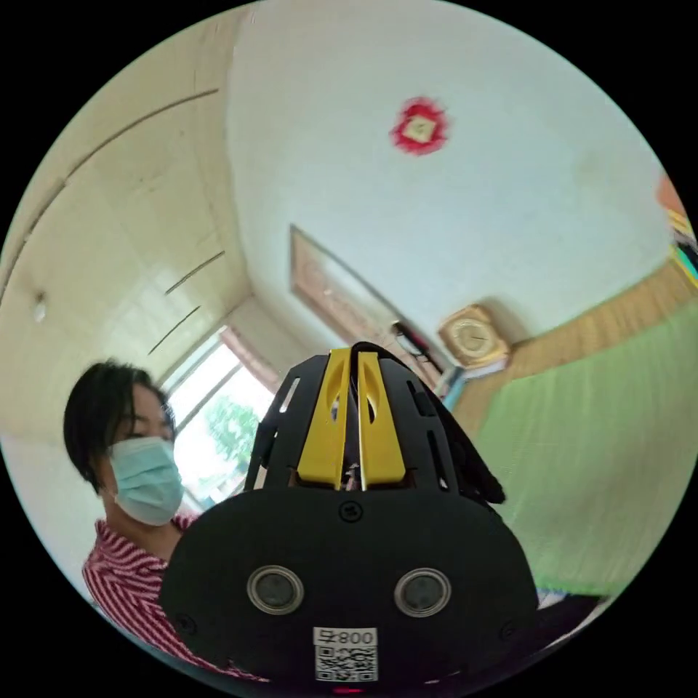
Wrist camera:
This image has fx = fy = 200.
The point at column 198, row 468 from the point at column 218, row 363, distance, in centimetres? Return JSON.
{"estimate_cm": 182.5}
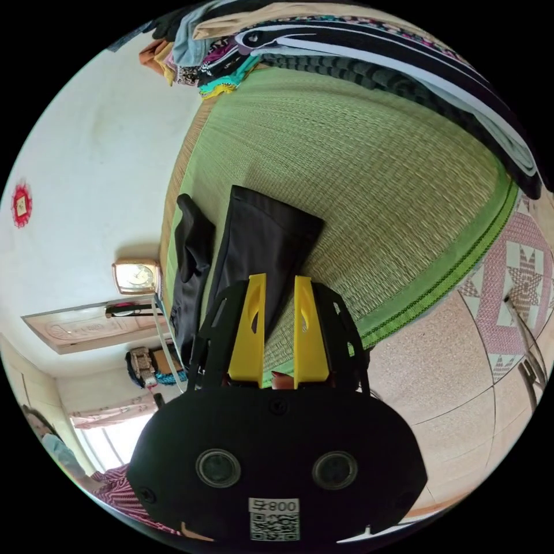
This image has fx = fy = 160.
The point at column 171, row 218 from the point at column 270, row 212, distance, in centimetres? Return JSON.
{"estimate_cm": 73.3}
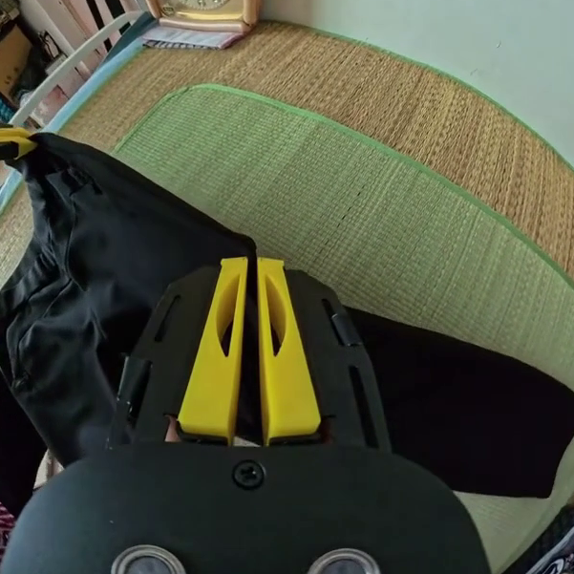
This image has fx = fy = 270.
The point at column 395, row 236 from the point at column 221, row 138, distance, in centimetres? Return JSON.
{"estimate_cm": 33.8}
